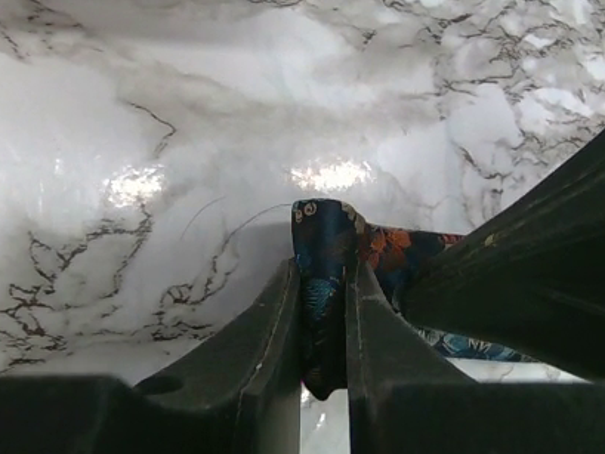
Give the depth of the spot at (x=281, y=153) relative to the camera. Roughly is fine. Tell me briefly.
Somewhere near 7 inches.
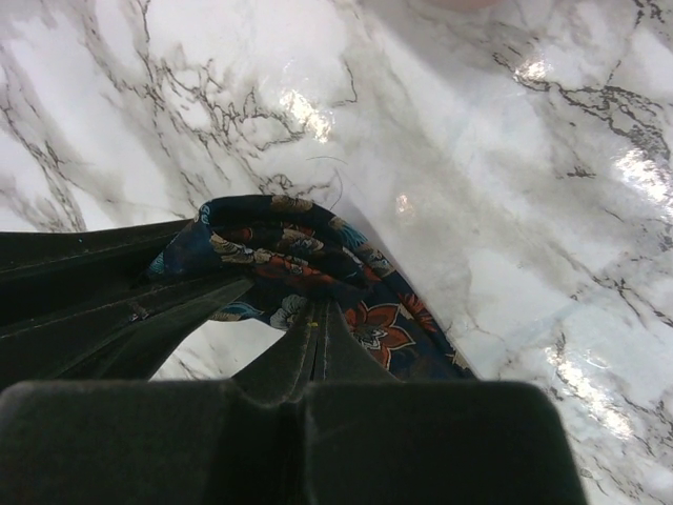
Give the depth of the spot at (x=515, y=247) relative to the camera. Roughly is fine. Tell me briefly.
Somewhere near 6 inches.
